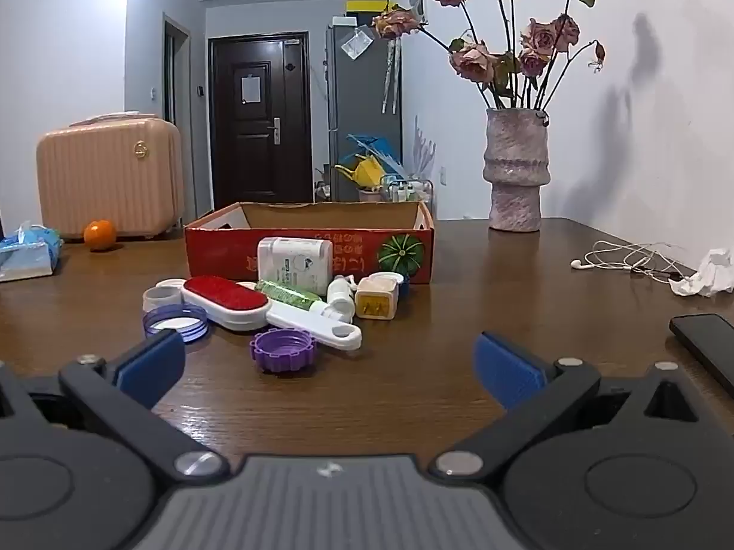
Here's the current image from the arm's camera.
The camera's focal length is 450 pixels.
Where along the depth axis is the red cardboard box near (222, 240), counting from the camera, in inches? The red cardboard box near (222, 240) sits about 22.4 inches away.
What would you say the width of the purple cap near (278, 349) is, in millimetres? It's about 53 millimetres across.
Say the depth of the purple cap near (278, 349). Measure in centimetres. It's about 36.2 centimetres away.
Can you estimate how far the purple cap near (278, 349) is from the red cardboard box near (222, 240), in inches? It comes to 9.6 inches.
